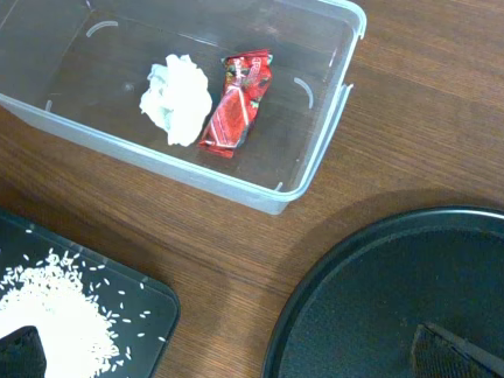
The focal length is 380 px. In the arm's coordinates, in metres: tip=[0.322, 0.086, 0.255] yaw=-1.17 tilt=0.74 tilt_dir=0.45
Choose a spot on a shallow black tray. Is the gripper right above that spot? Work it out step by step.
Shallow black tray: pixel (475, 270)
Going straight down, the gripper lands at: (242, 328)
Offset right in the picture ≈ 0.218 m
Offset up in the picture ≈ 0.052 m
Picture right, in the arm's axes = (cos(yaw), sin(yaw)) = (cos(-1.17), sin(-1.17)) = (0.390, -0.921)
Picture up, in the arm's axes = (-sin(yaw), cos(yaw)) = (0.921, 0.390)
Move = offset right * picture right + offset up * picture up = 0.218 * (0.390, -0.921) + 0.052 * (0.921, 0.390) = (0.133, -0.180) m
Target = tip + move = (0.322, 0.086) + (0.133, -0.180) = (0.455, -0.094) m
Distance to move = sqrt(0.133^2 + (-0.180)^2) = 0.224 m
Lined up (within 0.02 m)? 0.224 >= 0.02, so no
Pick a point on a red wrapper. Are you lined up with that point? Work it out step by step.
Red wrapper: pixel (246, 65)
Going straight down, the gripper lands at: (242, 328)
Offset right in the picture ≈ 0.006 m
Offset up in the picture ≈ 0.258 m
Picture right, in the arm's axes = (cos(yaw), sin(yaw)) = (cos(-1.17), sin(-1.17)) = (0.390, -0.921)
Picture up, in the arm's axes = (-sin(yaw), cos(yaw)) = (0.921, 0.390)
Move = offset right * picture right + offset up * picture up = 0.006 * (0.390, -0.921) + 0.258 * (0.921, 0.390) = (0.240, 0.095) m
Target = tip + move = (0.322, 0.086) + (0.240, 0.095) = (0.562, 0.181) m
Distance to move = sqrt(0.240^2 + 0.095^2) = 0.258 m
Lined up (within 0.02 m)? 0.258 >= 0.02, so no
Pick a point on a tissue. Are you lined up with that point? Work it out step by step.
Tissue: pixel (176, 99)
Going straight down, the gripper lands at: (242, 328)
Offset right in the picture ≈ -0.062 m
Offset up in the picture ≈ 0.213 m
Picture right, in the arm's axes = (cos(yaw), sin(yaw)) = (cos(-1.17), sin(-1.17)) = (0.390, -0.921)
Picture up, in the arm's axes = (-sin(yaw), cos(yaw)) = (0.921, 0.390)
Move = offset right * picture right + offset up * picture up = -0.062 * (0.390, -0.921) + 0.213 * (0.921, 0.390) = (0.172, 0.140) m
Target = tip + move = (0.322, 0.086) + (0.172, 0.140) = (0.494, 0.226) m
Distance to move = sqrt(0.172^2 + 0.140^2) = 0.222 m
Lined up (within 0.02 m)? 0.222 >= 0.02, so no
